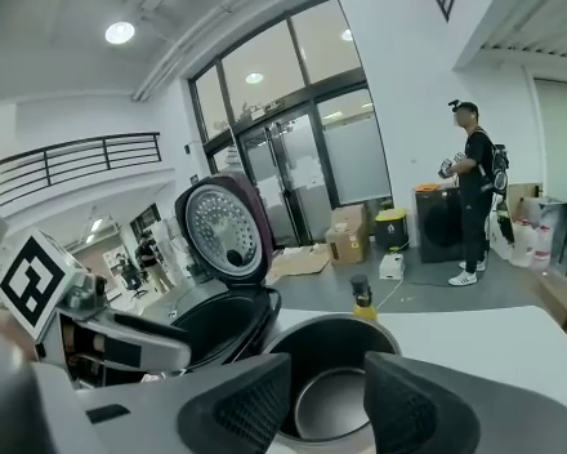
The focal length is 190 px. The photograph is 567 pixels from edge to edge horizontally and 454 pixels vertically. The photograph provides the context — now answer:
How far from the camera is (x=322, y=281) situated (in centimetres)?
230.5

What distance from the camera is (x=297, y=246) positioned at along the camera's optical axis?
3864 mm

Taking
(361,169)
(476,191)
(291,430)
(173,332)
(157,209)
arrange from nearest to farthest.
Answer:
(173,332)
(291,430)
(476,191)
(361,169)
(157,209)

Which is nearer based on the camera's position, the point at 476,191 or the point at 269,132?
the point at 476,191

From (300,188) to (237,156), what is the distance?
1.502 meters

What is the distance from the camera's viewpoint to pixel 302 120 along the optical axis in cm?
314.7

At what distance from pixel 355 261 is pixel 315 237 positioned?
1.294 meters

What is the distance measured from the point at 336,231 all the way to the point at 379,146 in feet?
4.883

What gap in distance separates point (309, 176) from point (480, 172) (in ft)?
8.407

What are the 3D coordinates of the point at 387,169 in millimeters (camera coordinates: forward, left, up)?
(2646, -1517, 915)

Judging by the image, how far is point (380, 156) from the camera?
2.670 m

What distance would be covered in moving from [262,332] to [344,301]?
1.678 m

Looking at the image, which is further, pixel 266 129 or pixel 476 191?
pixel 266 129

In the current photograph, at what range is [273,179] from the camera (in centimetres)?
370.4

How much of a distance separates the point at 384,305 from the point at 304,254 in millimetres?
1976

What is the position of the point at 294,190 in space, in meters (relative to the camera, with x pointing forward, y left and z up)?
(3.580, -0.189, 0.671)

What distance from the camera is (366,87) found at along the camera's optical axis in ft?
8.160

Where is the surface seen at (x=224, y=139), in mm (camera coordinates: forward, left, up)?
(3949, 1223, 1768)

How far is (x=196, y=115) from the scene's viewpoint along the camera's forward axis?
416.3 centimetres

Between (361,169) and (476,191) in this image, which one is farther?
(361,169)

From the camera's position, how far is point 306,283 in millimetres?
2416

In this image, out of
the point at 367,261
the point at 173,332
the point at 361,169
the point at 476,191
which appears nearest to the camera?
the point at 173,332

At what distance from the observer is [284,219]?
3.840 m
